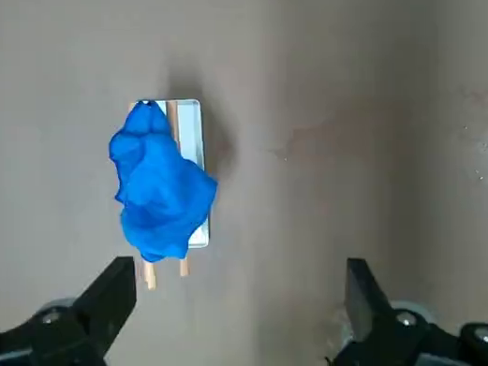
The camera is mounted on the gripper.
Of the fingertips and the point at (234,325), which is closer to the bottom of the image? the point at (234,325)
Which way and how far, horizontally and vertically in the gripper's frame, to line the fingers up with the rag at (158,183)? left by 11.7 centimetres / down by 2.7 centimetres
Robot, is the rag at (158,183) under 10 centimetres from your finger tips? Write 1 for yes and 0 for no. 0
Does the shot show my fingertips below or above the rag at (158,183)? below
